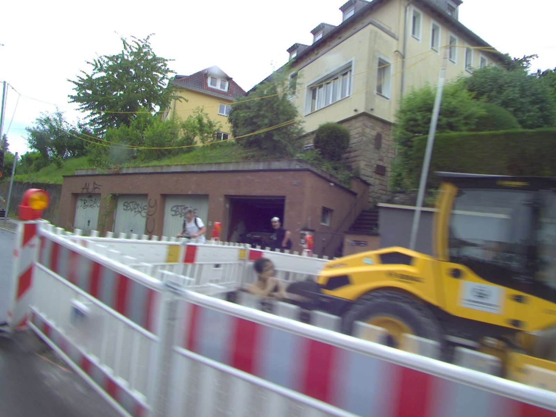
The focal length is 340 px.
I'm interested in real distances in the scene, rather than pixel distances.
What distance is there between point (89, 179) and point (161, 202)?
4530 mm

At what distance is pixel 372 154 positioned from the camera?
15.2m

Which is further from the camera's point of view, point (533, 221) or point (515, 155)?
point (515, 155)

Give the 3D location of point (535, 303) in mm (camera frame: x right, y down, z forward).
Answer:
(2877, 1017, 3747)

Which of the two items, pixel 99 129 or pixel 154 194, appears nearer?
pixel 154 194

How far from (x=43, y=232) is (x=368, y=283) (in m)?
3.72

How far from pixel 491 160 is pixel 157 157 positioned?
1364 cm

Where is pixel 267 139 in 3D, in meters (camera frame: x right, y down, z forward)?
(-0.38, -2.42, 12.71)

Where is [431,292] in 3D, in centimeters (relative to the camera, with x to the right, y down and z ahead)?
(189, 100, 416)

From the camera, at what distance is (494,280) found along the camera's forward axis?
3.93 metres

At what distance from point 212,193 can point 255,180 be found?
5.54 ft

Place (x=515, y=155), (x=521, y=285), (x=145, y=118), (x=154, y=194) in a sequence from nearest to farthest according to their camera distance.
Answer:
(x=521, y=285) < (x=515, y=155) < (x=154, y=194) < (x=145, y=118)

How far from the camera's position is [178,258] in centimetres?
535

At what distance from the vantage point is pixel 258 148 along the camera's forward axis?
537 inches

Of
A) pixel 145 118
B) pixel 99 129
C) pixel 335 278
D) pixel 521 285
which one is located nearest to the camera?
pixel 521 285

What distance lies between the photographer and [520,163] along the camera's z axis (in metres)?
7.85

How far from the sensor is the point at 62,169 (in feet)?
67.8

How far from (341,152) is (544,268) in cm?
1125

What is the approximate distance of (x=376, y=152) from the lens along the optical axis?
50.4ft

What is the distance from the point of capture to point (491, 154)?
810cm

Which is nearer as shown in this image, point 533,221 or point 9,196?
point 533,221

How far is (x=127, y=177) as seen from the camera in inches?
537

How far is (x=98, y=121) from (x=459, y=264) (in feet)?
106
